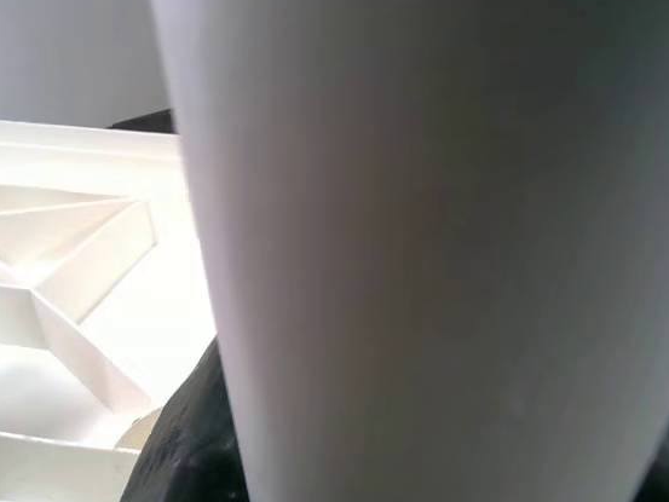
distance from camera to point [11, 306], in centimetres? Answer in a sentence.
The z-distance from the camera to point [11, 306] is 25.1 centimetres.
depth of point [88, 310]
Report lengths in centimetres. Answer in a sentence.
Point [88, 310] sits 27.5 centimetres from the camera.
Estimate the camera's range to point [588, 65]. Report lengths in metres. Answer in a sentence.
Along the camera's viewing axis, point [588, 65] is 0.041 metres out.
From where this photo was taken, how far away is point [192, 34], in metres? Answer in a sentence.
From the lens, point [192, 34] is about 0.048 metres away.
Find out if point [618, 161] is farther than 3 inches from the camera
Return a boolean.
False
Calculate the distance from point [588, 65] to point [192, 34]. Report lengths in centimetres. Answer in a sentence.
The distance from point [588, 65] to point [192, 34] is 3.6 centimetres.
